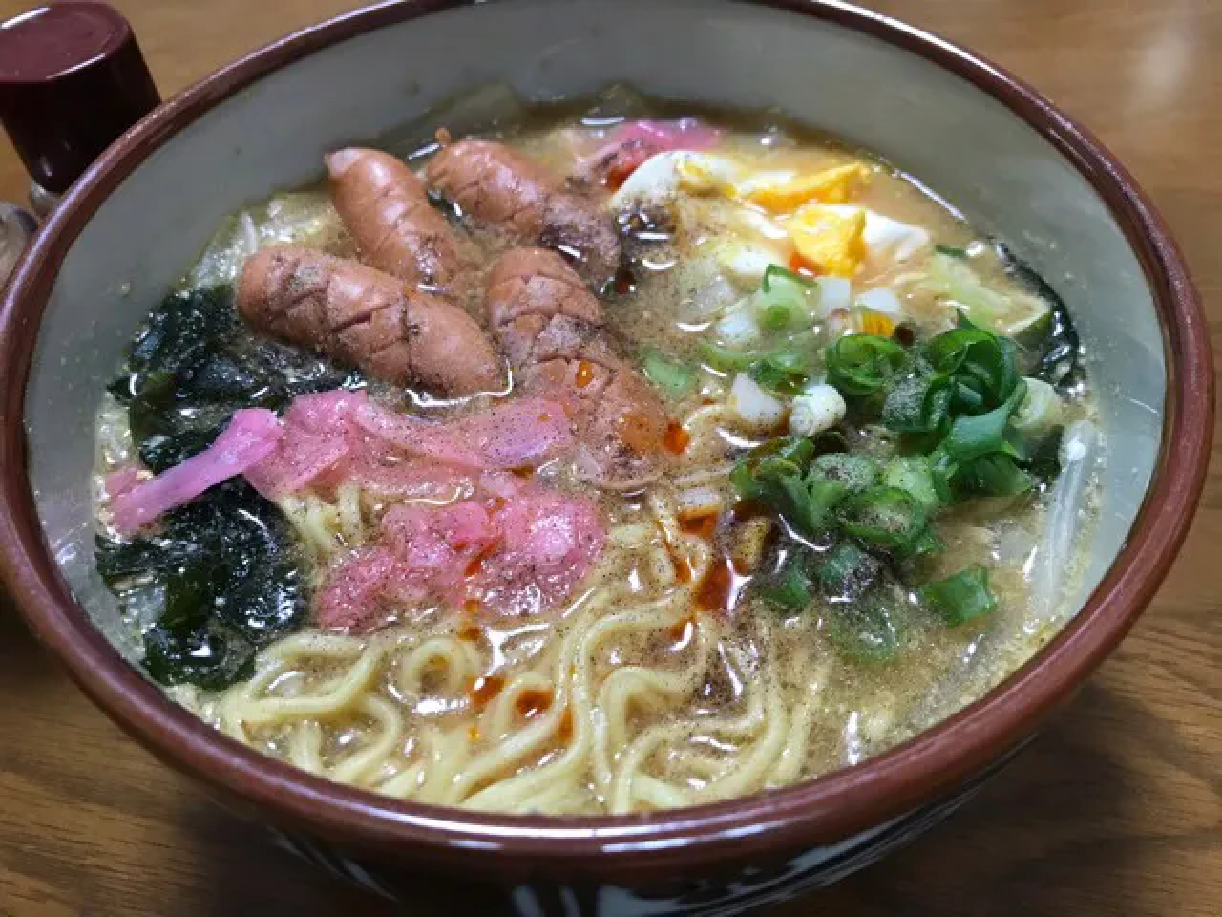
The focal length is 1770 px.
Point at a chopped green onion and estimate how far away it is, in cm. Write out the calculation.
Position in the image: (863, 363)
Edge pixels: (827, 371), (905, 354)
Size in the image = sqrt((905 - 827)^2 + (371 - 354)^2) = 80 px
True size ≈ 1.2 cm
Distance from the camera = focal length * true size / size in the image = 1770 * 1.2 / 80 = 26.6 cm
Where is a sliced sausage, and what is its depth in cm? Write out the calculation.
Position in the image: (367, 321)
Edge pixels: (243, 272), (505, 375)
Size in the image = sqrt((505 - 243)^2 + (375 - 272)^2) = 282 px
True size ≈ 4.5 cm
Distance from the camera = focal length * true size / size in the image = 1770 * 4.5 / 282 = 28.2 cm
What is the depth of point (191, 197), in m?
0.298
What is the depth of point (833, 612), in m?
0.254
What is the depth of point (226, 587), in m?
0.256
